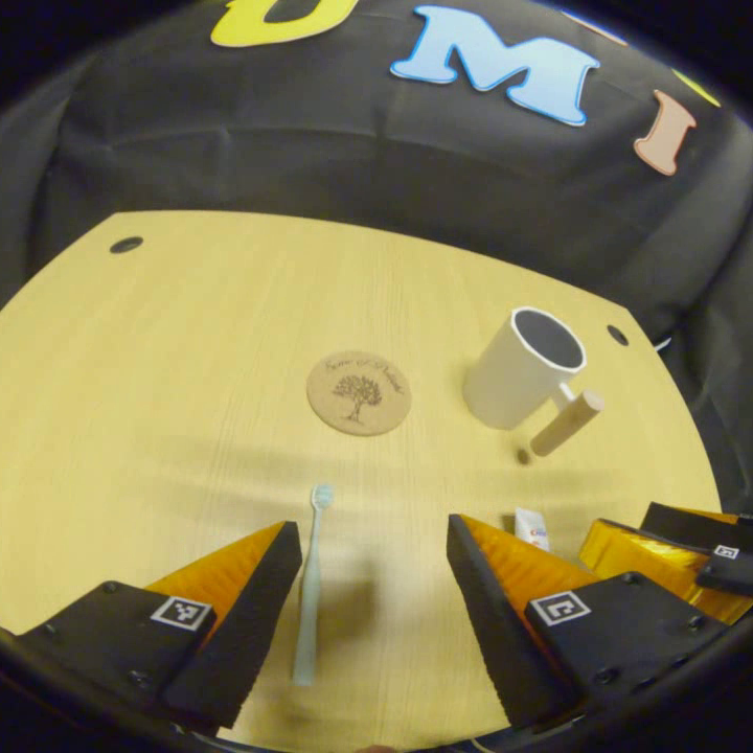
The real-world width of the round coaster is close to 9.8 cm.
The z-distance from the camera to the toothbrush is 24.1 cm.
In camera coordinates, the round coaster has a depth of 31.2 cm.
